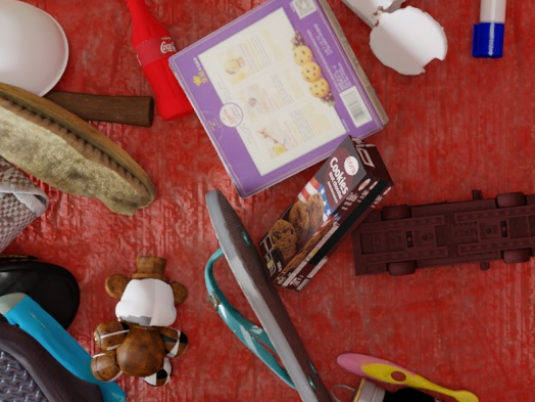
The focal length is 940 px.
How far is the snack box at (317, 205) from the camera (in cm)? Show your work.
Edges: (378, 151), (270, 277)
Actual size ≈ 14.5 cm
Size in pixels = √((378 − 270)² + (277 − 151)²) = 166 px
Depth = focal length × actual size / size in pixels = 940 × 14.5 / 166 = 82.1 cm
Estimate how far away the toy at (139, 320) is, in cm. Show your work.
Edges: (149, 255), (149, 385)
Actual size ≈ 11.9 cm
Size in pixels = 385 − 255 = 130 px
Depth = focal length × actual size / size in pixels = 940 × 11.9 / 130 = 86.0 cm
